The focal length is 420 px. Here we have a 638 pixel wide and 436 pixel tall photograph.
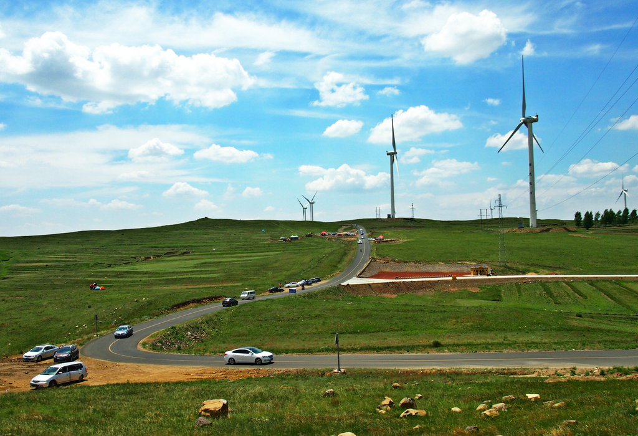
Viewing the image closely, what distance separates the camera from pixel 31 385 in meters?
31.9

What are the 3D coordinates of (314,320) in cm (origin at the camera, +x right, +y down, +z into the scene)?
(-61, 1331, 5494)

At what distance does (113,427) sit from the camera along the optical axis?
61.9 ft

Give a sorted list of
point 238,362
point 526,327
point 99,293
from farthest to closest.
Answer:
point 99,293 > point 526,327 > point 238,362

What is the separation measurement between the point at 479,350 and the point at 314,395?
22030 mm

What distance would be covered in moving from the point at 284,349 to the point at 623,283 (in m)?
66.9

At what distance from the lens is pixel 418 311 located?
191 feet

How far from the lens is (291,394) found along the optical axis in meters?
24.6

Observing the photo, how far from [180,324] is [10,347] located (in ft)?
62.3

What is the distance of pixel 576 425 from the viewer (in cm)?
1530

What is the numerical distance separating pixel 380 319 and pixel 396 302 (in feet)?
58.9

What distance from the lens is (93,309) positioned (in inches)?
2574

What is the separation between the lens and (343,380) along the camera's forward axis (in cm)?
2909

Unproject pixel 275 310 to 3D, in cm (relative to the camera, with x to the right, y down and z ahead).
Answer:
(-625, 1315, 6012)

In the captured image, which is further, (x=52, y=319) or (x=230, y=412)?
(x=52, y=319)

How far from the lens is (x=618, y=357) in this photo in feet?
115

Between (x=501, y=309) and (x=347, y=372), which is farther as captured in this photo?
(x=501, y=309)

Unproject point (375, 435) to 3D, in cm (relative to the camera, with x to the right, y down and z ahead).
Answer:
(218, 839, 1634)

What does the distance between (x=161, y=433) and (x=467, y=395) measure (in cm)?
1551

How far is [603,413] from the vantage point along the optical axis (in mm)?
16531

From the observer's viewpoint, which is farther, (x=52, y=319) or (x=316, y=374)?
(x=52, y=319)

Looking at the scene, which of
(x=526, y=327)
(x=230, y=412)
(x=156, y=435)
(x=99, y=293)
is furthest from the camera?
(x=99, y=293)

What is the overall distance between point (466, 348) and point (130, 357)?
33859mm
